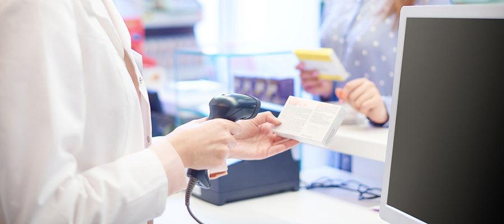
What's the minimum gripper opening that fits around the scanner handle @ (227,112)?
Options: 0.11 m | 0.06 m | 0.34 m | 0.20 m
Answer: 0.06 m
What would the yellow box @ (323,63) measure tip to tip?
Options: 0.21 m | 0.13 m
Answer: 0.13 m
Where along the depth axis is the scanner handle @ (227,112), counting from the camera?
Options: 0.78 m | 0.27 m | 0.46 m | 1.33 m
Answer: 1.33 m
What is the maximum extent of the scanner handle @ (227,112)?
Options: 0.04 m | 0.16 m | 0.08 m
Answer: 0.16 m
